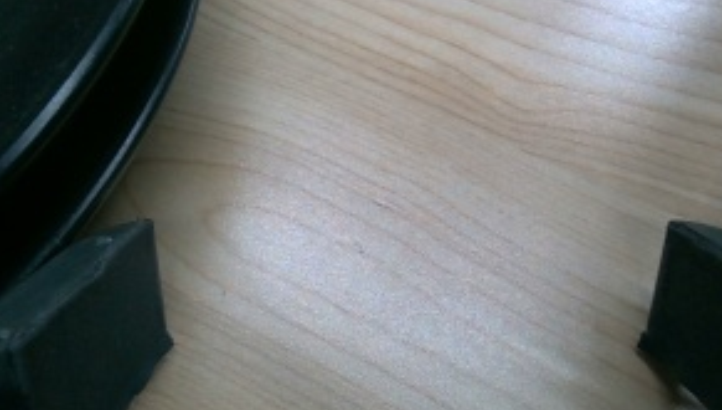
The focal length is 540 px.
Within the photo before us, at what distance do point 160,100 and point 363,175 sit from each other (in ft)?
0.141

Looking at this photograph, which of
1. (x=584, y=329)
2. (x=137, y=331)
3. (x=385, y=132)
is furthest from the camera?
(x=385, y=132)

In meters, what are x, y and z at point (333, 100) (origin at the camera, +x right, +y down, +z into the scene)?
(-0.006, -0.024, 0.123)

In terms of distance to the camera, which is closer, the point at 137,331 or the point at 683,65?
the point at 137,331

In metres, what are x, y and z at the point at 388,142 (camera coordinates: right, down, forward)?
(0.006, -0.013, 0.118)

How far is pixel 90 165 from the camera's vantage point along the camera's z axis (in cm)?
8.3

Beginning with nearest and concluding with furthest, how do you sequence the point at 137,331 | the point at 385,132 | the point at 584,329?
the point at 137,331 < the point at 584,329 < the point at 385,132

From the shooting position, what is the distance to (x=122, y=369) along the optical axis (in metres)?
0.075

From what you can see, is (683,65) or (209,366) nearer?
(209,366)

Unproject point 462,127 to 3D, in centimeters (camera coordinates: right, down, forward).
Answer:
(2.2, -1.7, 11.9)

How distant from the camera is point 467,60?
129mm

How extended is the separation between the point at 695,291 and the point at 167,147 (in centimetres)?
10.2

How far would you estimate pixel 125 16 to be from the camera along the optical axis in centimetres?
8.4

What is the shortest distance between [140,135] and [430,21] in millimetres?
79

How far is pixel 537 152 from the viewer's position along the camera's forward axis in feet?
0.381

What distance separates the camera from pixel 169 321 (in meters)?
0.100

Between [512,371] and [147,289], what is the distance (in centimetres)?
6.3

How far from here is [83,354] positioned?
0.216 ft

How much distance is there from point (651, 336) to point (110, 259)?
89 millimetres

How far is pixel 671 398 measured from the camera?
9.2cm

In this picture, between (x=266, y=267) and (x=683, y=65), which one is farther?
(x=683, y=65)

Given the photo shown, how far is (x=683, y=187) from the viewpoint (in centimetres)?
11.2

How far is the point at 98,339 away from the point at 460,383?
5.9 cm
